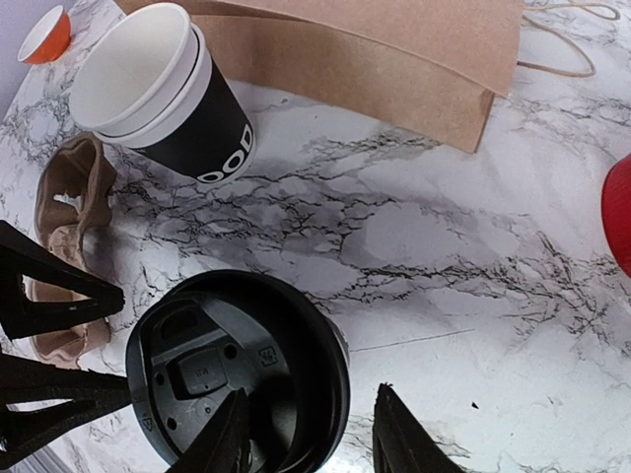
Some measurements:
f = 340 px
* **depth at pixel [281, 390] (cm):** 9.2
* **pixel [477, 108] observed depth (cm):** 20.0
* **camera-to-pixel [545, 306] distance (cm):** 18.3
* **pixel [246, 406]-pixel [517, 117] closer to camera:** pixel [246, 406]
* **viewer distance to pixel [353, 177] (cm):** 23.7
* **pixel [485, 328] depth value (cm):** 19.1
